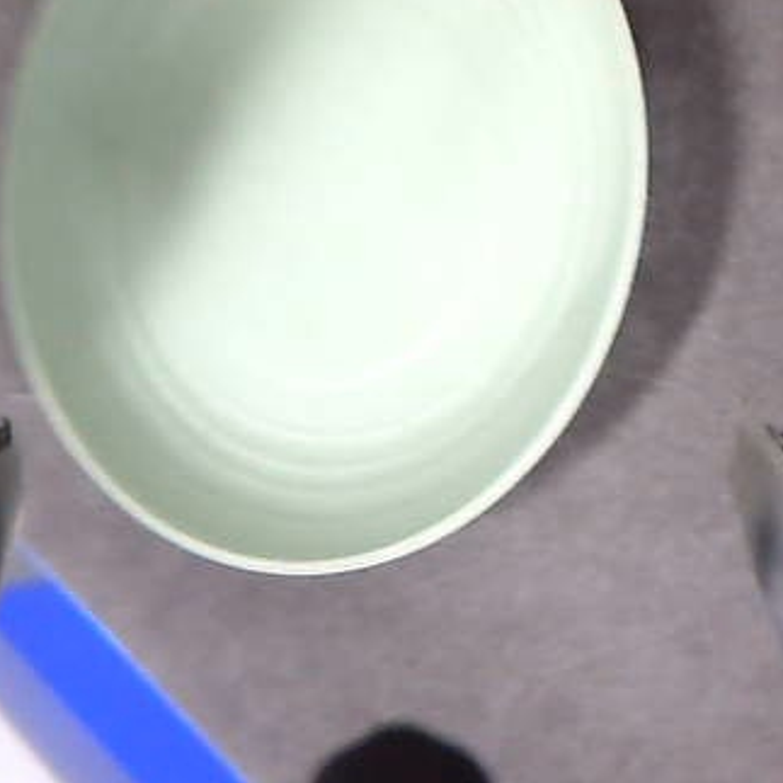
TCP to the plate seen at 316,170 along tool axis: 7 in
lateral correction for the plate seen at 316,170: left
